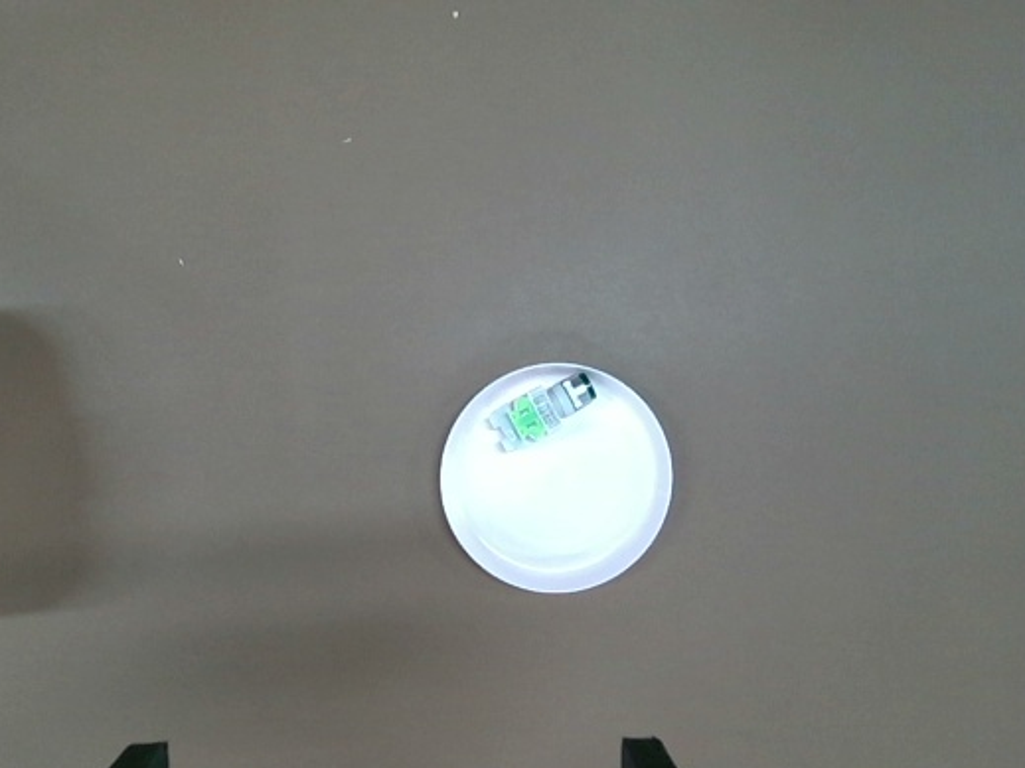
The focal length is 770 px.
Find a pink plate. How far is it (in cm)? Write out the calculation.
Position in the image: (571, 524)
Endpoints: (439, 478), (672, 478)
Size in the image = 672 − 439 = 233 px
Physical size ≈ 18.8 cm
Distance = focal length × physical size ÷ size in the image = 770 × 18.8 ÷ 233 = 62.1 cm
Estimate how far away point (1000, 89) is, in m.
0.59
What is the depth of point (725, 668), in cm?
63.8
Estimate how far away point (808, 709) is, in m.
0.64
